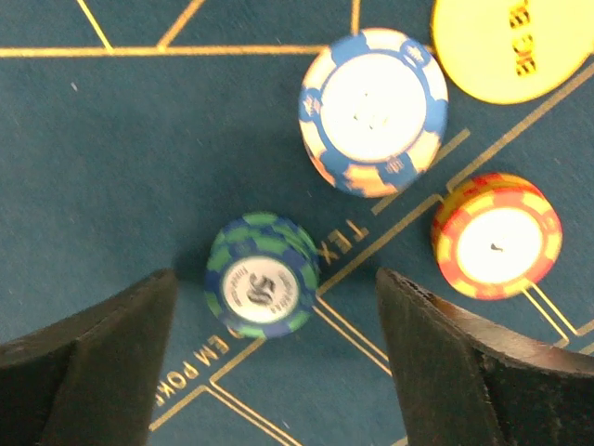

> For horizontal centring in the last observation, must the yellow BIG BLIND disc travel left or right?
left
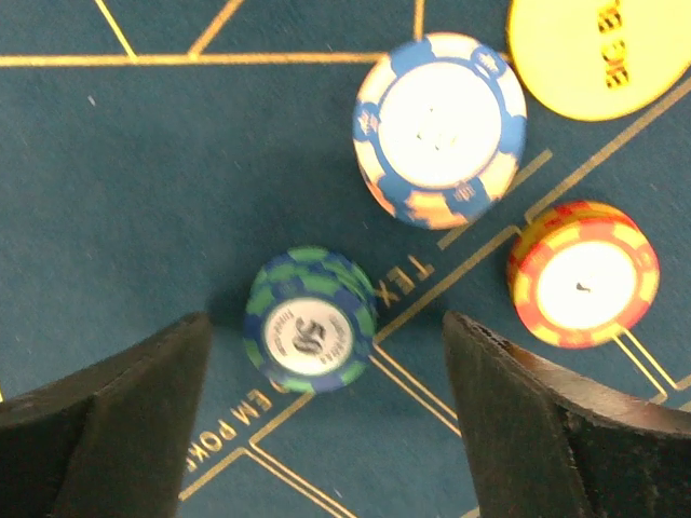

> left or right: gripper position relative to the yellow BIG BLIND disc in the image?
left
